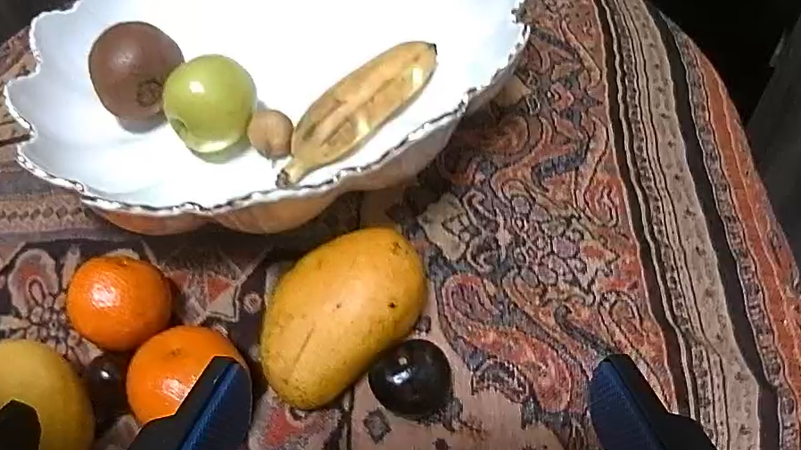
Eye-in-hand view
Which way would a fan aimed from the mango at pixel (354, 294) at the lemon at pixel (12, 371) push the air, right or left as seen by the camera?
left
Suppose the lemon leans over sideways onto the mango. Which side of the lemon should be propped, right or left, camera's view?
right
